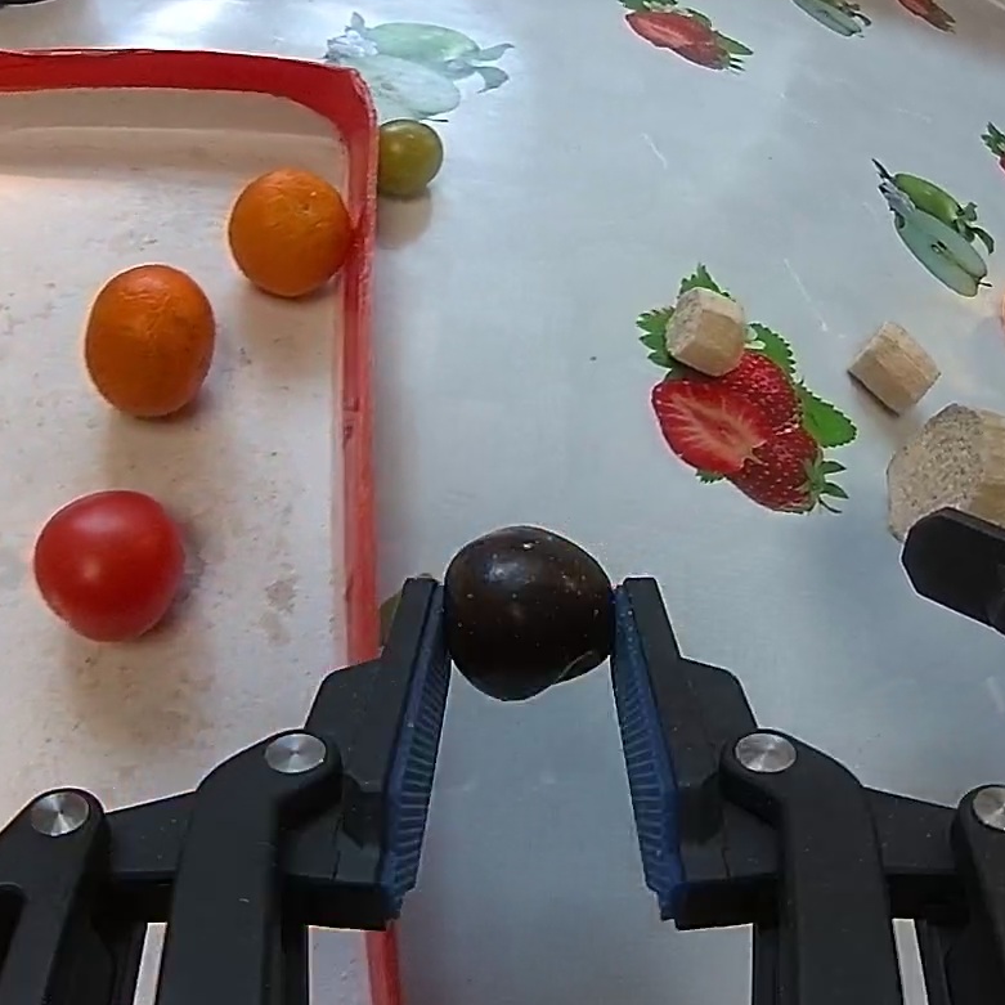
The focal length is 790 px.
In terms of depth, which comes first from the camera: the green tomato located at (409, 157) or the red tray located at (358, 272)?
the red tray
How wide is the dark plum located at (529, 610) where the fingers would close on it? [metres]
0.025 m
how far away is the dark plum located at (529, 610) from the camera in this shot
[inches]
4.4 in
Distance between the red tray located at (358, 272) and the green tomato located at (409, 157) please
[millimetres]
66 mm
